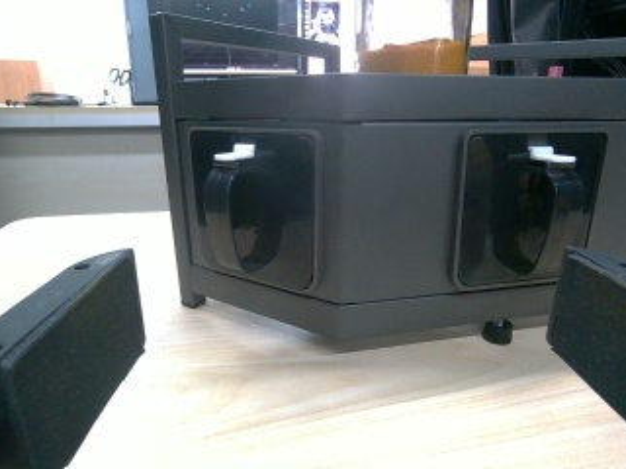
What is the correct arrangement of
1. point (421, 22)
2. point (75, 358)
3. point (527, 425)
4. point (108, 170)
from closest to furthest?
point (75, 358) < point (527, 425) < point (421, 22) < point (108, 170)

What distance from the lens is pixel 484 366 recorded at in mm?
191

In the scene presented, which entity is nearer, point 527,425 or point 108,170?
point 527,425

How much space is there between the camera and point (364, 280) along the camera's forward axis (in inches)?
7.13

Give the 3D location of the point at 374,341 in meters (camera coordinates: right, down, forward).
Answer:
(0.030, 0.052, 0.210)

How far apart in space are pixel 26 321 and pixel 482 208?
0.565 feet

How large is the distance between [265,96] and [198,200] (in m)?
0.063

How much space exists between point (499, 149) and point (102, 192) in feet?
5.108

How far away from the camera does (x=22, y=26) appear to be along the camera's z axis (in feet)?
9.371

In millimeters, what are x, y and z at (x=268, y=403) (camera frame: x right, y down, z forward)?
(-17, 65, 163)

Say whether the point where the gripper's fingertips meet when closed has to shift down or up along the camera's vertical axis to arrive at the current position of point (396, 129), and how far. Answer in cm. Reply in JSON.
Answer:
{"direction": "up", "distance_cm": 4.9}

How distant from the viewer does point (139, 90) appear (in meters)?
1.650

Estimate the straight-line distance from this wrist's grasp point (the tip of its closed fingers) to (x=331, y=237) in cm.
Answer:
6.1

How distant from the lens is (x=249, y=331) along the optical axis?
216 millimetres

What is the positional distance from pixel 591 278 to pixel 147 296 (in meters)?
0.230

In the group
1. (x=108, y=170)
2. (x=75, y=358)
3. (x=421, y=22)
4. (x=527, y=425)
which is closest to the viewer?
(x=75, y=358)

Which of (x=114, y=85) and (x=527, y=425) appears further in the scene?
(x=114, y=85)

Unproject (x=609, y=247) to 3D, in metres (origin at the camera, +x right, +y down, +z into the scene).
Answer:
(0.146, 0.006, 0.212)

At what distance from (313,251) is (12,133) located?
1555 mm

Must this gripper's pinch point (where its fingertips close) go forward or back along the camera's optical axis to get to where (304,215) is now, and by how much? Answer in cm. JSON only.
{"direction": "forward", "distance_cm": 6.4}

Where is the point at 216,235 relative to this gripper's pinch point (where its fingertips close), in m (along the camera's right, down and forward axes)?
(-0.047, -0.007, 0.062)

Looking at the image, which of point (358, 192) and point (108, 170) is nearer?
point (358, 192)

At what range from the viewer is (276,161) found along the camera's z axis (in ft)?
0.590

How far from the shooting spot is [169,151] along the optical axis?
8.34 inches

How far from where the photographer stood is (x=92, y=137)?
1.429m

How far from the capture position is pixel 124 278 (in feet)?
0.277

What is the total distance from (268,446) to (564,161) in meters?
0.157
